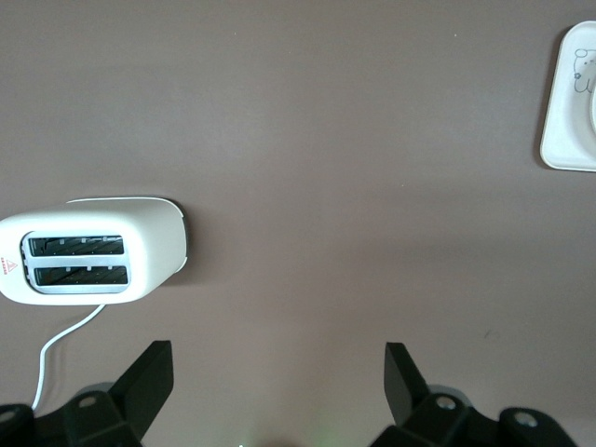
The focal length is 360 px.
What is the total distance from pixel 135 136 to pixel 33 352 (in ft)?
1.493

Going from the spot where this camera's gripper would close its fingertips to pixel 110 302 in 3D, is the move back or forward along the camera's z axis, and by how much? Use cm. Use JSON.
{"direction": "forward", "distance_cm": 32.6}

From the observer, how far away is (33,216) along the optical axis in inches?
18.71

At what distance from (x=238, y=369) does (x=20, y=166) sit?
520mm

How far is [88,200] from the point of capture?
0.609m

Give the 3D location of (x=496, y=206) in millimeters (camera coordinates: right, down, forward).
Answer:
(329, -36, 603)

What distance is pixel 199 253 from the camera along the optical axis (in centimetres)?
63.0

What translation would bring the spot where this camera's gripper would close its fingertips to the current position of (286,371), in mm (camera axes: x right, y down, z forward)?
(-17, 205, 505)

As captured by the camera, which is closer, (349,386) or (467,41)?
(467,41)

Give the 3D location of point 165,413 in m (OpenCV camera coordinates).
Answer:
(-0.262, 0.361, 0.693)

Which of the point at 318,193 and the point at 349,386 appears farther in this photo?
the point at 349,386

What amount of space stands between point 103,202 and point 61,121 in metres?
0.158

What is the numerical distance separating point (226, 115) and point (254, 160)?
84 mm

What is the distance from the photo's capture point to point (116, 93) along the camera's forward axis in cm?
58.2

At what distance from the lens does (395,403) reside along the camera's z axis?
5.20 inches

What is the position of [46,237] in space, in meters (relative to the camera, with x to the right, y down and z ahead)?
(-0.339, 0.013, 0.475)

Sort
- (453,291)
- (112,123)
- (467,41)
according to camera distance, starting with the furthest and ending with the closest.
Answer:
(453,291) > (112,123) > (467,41)

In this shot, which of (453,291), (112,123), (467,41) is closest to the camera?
(467,41)

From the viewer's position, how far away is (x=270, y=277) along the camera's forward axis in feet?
2.086

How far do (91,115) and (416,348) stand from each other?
691mm

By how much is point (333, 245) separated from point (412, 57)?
32.6cm

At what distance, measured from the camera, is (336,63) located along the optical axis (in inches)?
22.30

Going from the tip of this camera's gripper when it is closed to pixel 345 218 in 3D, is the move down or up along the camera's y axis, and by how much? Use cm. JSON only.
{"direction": "up", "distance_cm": 7.8}

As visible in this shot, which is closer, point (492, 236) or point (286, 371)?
point (492, 236)

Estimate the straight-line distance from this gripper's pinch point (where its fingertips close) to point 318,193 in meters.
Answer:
0.459

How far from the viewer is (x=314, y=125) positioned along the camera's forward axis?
23.03 inches

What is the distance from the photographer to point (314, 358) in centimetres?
66.3
